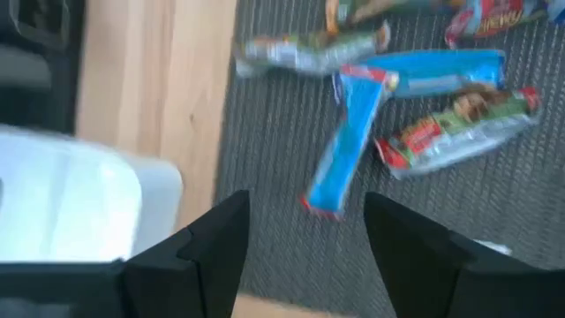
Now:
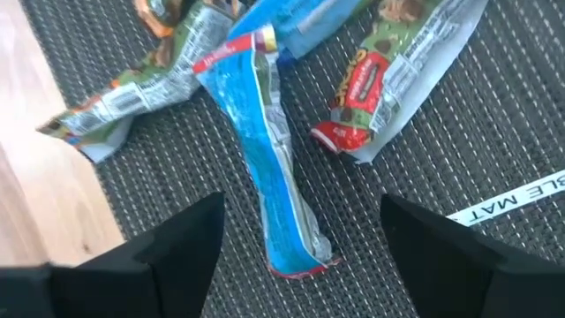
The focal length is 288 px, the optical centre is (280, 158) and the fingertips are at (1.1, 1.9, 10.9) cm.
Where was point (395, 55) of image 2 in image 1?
[445, 132]
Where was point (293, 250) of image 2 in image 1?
[327, 196]
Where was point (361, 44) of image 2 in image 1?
[433, 114]
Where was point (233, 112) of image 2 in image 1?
[350, 110]
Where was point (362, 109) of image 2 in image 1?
[410, 149]
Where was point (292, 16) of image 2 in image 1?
[410, 76]
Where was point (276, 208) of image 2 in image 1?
[335, 170]
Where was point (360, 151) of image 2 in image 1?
[395, 168]
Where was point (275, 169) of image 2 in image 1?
[354, 152]
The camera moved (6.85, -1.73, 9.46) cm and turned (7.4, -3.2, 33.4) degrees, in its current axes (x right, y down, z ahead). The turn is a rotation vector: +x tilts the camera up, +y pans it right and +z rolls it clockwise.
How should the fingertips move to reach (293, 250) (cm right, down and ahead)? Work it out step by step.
Same point in image 1: (327, 196)
Lens distortion: small
Without the rotation = (327, 196) rotated by (-7.4, 3.2, -33.4) degrees = (368, 195)
Parallax in x = 368 - 293 = 75 px
Pixels from centre = 368 - 280 = 88 px
Depth = (focal length * move right - pixels from centre * move ahead) / parallax = (288 * 6.85 - 88 * 9.46) / 75 = (1972.8 - 832.48) / 75 = 1140.32 / 75 = 15.2 cm
Right of the camera = (x - centre x) * depth / focal length = (293 - 280) * 15.2 / 288 = 0.7 cm
Down from the camera = (y - centre y) * depth / focal length = (250 - 158) * 15.2 / 288 = 4.9 cm
Offset = (right, down, depth) - fingertips = (0.7, 4.9, 15.2) - (1.1, 1.9, 10.9) = (-0.4, 3.0, 4.3) cm
Would the fingertips close on that exact spot? no
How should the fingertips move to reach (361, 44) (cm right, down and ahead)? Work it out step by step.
Same point in image 1: (433, 114)
Lens distortion: small
Without the rotation = (433, 114) rotated by (-7.4, 3.2, -33.4) degrees = (409, 68)
Parallax in x = 409 - 361 = 48 px
Pixels from centre = 409 - 280 = 129 px
Depth = (focal length * move right - pixels from centre * move ahead) / parallax = (288 * 6.85 - 129 * 9.46) / 48 = (1972.8 - 1220.34) / 48 = 752.46 / 48 = 15.7 cm
Right of the camera = (x - centre x) * depth / focal length = (361 - 280) * 15.7 / 288 = 4.4 cm
Down from the camera = (y - centre y) * depth / focal length = (44 - 158) * 15.7 / 288 = -6.2 cm
Offset = (right, down, depth) - fingertips = (4.4, -6.2, 15.7) - (1.1, 1.9, 10.9) = (3.3, -8.1, 4.8) cm
Would the fingertips close on that exact spot? no
